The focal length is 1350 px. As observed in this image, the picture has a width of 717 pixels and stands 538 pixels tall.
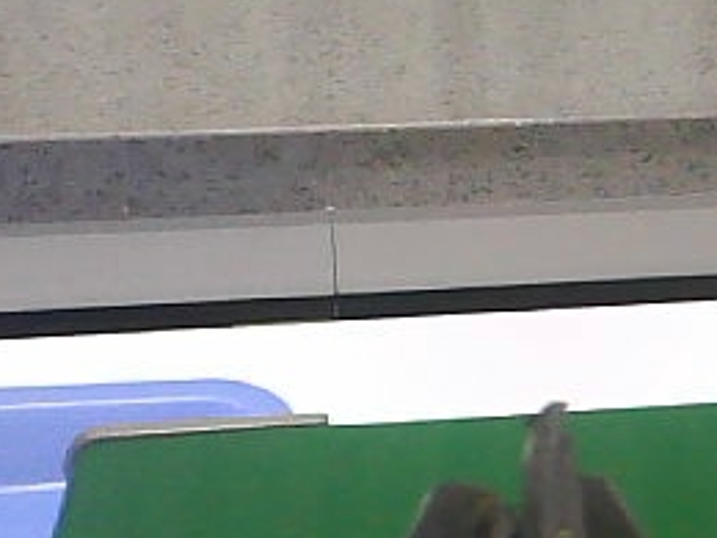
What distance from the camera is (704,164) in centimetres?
57.6

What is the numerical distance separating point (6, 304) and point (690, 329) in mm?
299

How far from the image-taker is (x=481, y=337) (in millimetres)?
595

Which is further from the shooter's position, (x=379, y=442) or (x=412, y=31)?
(x=412, y=31)

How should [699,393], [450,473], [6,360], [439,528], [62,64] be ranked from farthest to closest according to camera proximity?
[62,64] → [6,360] → [699,393] → [450,473] → [439,528]

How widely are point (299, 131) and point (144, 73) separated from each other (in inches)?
3.98

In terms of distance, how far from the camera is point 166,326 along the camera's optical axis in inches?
24.26

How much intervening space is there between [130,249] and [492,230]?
0.155m

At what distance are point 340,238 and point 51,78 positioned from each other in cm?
15.1

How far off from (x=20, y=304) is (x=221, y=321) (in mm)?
85

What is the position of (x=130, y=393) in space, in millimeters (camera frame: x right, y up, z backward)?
(-83, -46, -515)

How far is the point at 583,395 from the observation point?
0.553 meters

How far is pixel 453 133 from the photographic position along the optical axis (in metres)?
0.569

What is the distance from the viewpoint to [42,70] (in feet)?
2.095

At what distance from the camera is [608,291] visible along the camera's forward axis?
0.610 m

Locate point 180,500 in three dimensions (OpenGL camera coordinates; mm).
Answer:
(-51, -67, -400)

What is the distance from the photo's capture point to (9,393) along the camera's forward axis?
0.519 meters

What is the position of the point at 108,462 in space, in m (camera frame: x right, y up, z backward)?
(-0.074, -0.058, -0.417)

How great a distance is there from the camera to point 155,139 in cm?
56.9

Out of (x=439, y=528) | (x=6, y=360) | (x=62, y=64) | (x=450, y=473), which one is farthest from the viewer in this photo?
(x=62, y=64)

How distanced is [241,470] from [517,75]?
27.5cm

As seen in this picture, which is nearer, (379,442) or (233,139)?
(379,442)

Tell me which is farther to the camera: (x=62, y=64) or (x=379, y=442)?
(x=62, y=64)
